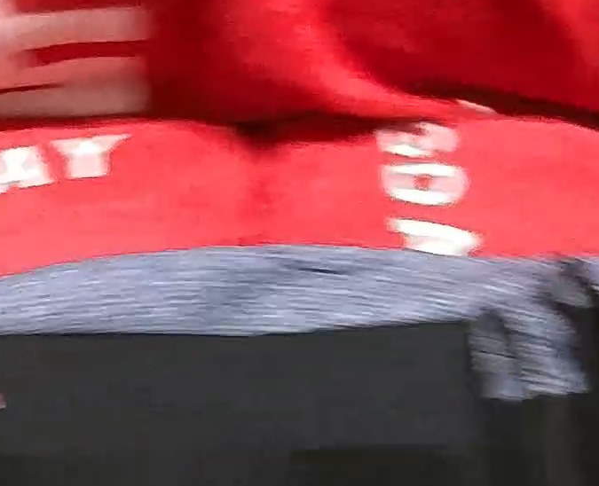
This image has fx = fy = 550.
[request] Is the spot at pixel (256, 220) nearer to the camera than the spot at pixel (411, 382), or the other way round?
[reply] spot at pixel (411, 382)
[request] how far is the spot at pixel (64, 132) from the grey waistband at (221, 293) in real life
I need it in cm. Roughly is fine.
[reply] 14
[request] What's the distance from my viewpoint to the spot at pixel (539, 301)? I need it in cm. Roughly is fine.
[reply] 21
